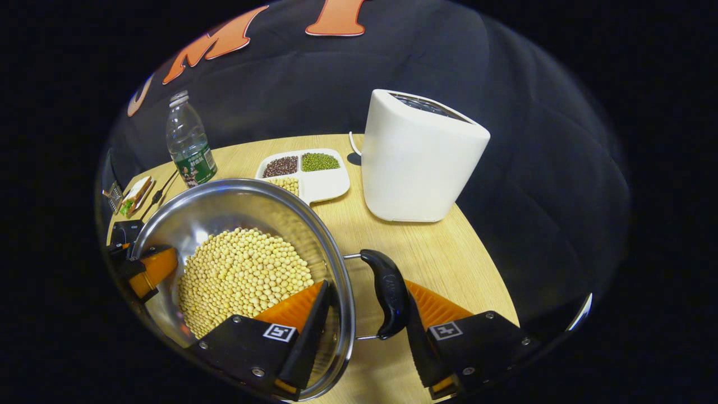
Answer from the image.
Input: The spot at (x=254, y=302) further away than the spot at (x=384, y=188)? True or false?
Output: False.
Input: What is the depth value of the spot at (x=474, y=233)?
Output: Roughly 23.5 centimeters.
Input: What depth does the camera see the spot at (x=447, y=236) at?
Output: Roughly 22.5 centimeters.
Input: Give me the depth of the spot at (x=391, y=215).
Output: Roughly 21.5 centimeters.
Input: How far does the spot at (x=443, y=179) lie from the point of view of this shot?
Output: Roughly 17.5 centimeters.
